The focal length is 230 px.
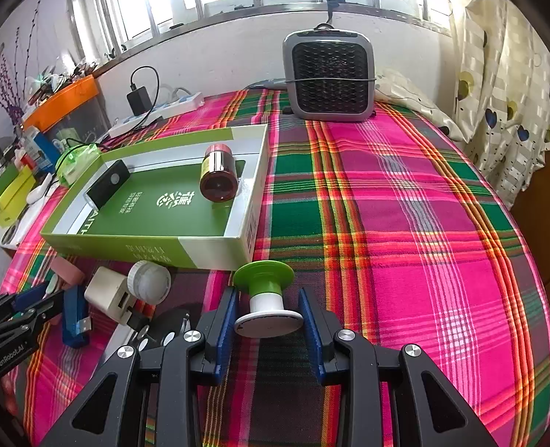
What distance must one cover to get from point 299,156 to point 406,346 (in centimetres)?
19.7

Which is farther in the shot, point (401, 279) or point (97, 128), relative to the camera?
point (97, 128)

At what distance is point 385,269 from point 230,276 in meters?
0.10

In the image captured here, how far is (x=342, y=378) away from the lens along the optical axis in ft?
0.21

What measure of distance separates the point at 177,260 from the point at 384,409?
153 millimetres

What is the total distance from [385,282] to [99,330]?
0.20 meters

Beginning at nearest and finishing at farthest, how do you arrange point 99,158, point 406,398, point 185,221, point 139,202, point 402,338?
1. point 406,398
2. point 402,338
3. point 185,221
4. point 139,202
5. point 99,158

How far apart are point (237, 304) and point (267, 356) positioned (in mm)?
32

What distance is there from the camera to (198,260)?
13.4cm

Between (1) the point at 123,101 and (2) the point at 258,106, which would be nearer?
(2) the point at 258,106

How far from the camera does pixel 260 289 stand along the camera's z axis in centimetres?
10.6

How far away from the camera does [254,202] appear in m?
0.15

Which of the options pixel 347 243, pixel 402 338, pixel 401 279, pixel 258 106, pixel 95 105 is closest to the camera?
pixel 402 338

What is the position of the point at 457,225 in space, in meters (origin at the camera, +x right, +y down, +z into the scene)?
(0.151, -0.001, 0.142)

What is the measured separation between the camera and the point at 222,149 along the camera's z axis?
0.19 metres

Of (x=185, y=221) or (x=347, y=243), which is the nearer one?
(x=347, y=243)

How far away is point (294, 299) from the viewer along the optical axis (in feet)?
0.41

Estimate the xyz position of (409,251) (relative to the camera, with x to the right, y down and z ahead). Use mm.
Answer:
(92, 18, 134)

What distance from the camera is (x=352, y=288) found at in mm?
124

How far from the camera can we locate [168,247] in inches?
4.99

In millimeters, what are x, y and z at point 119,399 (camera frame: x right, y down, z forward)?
(-45, 51, 38)

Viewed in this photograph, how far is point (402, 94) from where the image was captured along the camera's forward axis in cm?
32.2

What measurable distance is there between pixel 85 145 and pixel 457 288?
0.56m
